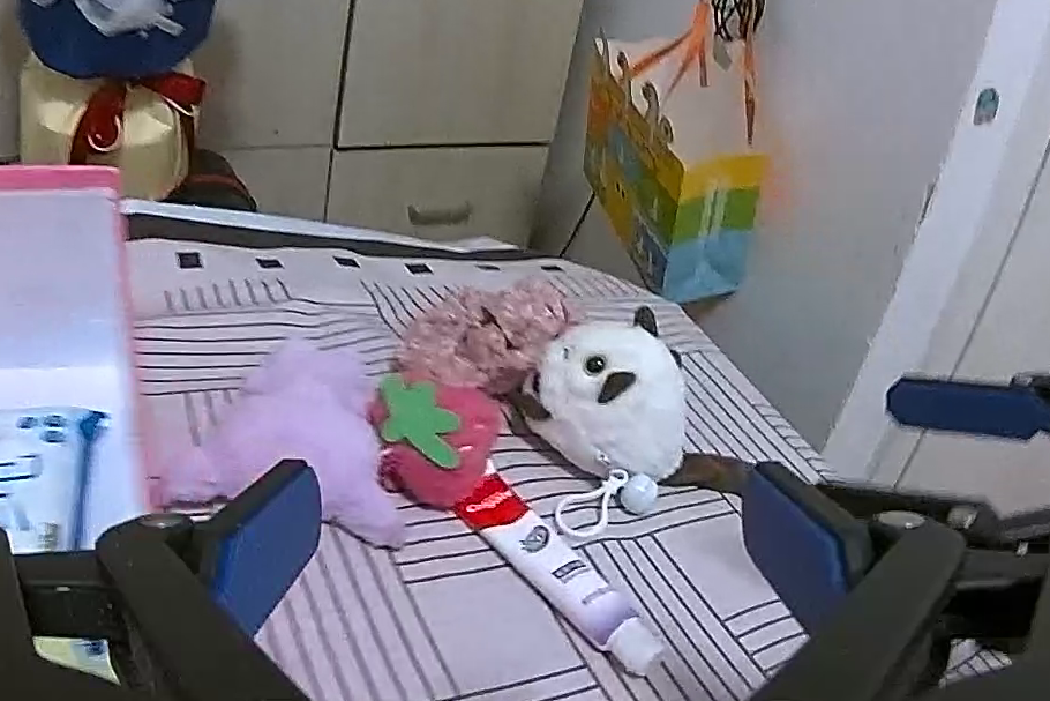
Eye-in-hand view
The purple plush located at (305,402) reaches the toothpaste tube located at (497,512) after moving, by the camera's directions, 0.086 m right, 0.051 m down and 0.009 m forward.
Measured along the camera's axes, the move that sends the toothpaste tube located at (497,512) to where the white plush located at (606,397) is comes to 0.050 m right, 0.050 m up and 0.017 m forward.
